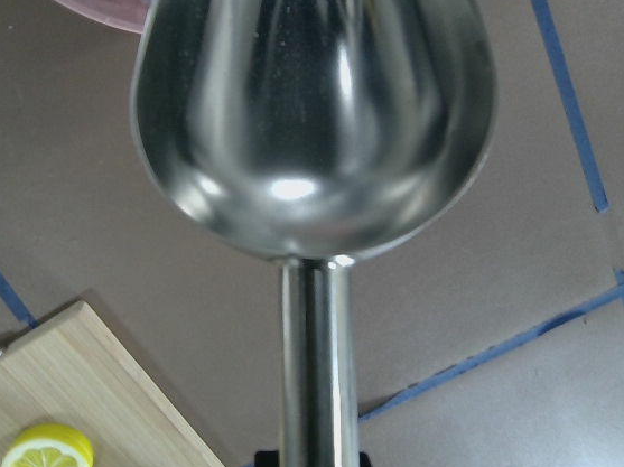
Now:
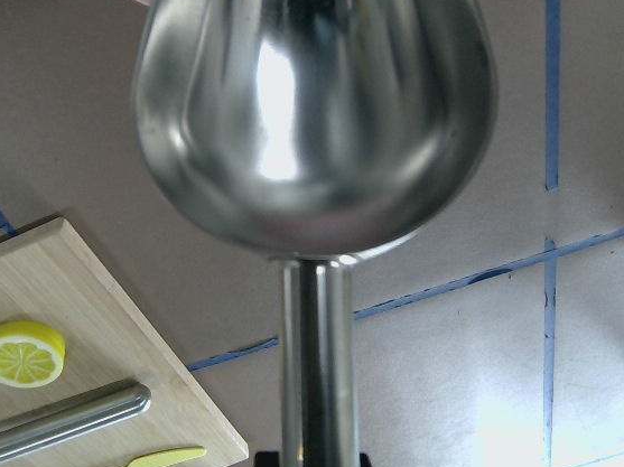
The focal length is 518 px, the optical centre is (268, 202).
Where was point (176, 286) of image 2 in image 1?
[208, 370]
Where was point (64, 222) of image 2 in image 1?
[83, 304]
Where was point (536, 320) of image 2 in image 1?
out of view
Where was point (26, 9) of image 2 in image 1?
[35, 91]
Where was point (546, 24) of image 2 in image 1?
[542, 34]
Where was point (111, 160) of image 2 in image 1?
[126, 232]
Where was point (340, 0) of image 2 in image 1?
moved
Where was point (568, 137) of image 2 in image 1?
[602, 148]
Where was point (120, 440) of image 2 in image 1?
out of view
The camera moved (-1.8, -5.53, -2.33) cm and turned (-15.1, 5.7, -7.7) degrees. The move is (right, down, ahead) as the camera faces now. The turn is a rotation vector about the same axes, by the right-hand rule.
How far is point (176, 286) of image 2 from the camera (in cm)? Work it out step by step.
In image 1: (208, 370)
Lens distortion: small
Corrected for the turn = (208, 370) rotated by (15.1, -5.7, 7.7) degrees = (146, 217)
Parallax in y = 217 - 286 = -69 px
Pixels from centre = 217 - 202 = 15 px
Depth = (focal length · move down - pixels from centre · move ahead) / parallax = (518 · (-5.53) - 15 · (-2.33)) / (-69) = (-2864.54 - (-34.95)) / (-69) = -2829.59 / (-69) = 41.0 cm
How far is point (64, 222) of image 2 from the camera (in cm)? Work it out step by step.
In image 1: (83, 304)
Lens distortion: small
Corrected for the turn = (83, 304) rotated by (15.1, -5.7, 7.7) degrees = (22, 138)
Parallax in y = 138 - 222 = -84 px
Pixels from centre = 138 - 202 = -64 px
Depth = (focal length · move down - pixels from centre · move ahead) / parallax = (518 · (-5.53) - (-64) · (-2.33)) / (-84) = (-2864.54 - 149.12) / (-84) = -3013.66 / (-84) = 35.9 cm
